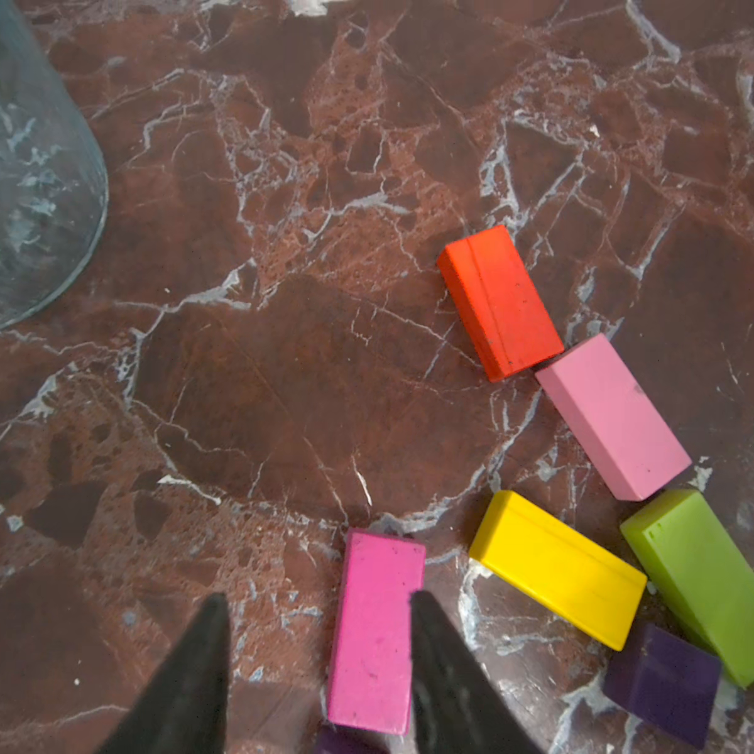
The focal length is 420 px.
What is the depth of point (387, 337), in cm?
19.2
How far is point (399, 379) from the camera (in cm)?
18.9
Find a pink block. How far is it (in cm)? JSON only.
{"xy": [626, 438], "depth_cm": 17.2}
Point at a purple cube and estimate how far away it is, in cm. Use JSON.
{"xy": [664, 673], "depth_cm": 15.4}
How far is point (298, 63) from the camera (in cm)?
22.1
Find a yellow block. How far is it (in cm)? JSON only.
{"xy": [526, 545], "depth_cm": 16.3}
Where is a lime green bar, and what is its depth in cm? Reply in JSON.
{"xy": [714, 592], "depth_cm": 16.1}
